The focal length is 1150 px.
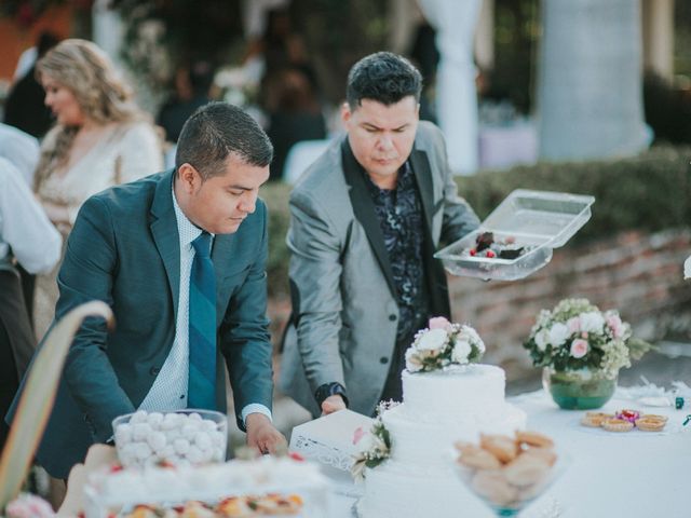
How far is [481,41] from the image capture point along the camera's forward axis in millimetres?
16875

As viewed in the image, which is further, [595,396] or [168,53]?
[168,53]

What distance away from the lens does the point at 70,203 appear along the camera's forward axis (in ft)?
16.0

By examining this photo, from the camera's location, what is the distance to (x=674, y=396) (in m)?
4.07

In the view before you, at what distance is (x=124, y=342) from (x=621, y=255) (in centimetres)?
669

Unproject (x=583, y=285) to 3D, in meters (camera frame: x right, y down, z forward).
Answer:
(1.82, 0.20, 8.84)

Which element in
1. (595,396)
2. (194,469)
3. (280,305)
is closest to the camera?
(194,469)

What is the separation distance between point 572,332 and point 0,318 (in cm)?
201

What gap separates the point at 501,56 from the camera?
21.8 m

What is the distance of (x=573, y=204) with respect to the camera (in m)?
3.95

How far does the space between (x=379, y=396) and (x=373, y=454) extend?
1.06m

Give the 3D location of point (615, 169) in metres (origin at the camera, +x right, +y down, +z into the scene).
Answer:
(2.11, -0.69, 8.98)

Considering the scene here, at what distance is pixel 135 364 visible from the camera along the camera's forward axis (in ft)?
10.0

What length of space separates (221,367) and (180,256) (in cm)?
59

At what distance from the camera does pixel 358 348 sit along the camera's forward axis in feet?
12.7

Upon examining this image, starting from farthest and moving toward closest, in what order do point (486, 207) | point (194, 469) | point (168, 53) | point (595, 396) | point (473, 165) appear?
point (168, 53)
point (473, 165)
point (486, 207)
point (595, 396)
point (194, 469)

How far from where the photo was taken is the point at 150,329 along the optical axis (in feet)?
9.97

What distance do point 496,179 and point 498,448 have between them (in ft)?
18.8

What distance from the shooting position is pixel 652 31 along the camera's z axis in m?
19.0

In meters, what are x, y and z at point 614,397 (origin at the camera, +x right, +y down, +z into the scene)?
(0.97, 0.50, 4.16)

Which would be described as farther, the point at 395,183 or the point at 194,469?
the point at 395,183

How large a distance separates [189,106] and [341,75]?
6934mm

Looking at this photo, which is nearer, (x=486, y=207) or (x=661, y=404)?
(x=661, y=404)
